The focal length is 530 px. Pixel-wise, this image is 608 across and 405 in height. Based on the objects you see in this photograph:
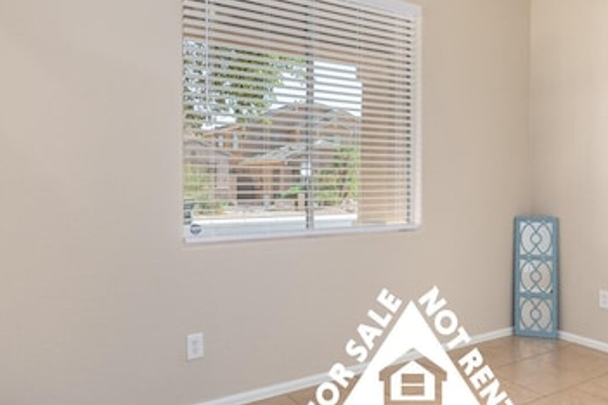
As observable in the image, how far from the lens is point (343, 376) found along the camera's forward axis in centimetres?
318

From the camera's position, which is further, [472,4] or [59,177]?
[472,4]

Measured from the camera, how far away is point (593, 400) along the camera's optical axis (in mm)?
2697

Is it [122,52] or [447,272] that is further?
[447,272]

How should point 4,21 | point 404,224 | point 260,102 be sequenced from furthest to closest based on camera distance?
1. point 404,224
2. point 260,102
3. point 4,21

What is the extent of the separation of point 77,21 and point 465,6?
2.42 m

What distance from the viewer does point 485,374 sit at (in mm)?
3127

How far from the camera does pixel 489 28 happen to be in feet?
11.9

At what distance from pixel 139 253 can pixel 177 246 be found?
17cm

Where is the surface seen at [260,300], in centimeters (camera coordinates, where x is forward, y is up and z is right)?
(293, -52, -22)

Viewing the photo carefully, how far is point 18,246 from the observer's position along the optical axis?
242 cm

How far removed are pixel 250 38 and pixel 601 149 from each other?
2.44 meters

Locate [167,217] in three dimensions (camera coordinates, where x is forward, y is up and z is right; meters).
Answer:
(2.69, -0.07, -0.64)

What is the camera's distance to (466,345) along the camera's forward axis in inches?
144

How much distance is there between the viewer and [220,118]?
2.82 m

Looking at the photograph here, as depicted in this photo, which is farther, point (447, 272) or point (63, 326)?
point (447, 272)

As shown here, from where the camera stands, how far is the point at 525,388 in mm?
2903

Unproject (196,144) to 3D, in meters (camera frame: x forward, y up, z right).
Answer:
(2.78, 0.30, -0.53)

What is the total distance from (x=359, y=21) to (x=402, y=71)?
0.44 meters

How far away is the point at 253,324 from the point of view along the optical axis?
292cm

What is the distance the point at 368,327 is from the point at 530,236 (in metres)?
1.50

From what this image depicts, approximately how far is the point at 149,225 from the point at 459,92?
218 cm

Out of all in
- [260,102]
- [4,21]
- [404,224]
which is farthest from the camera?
[404,224]
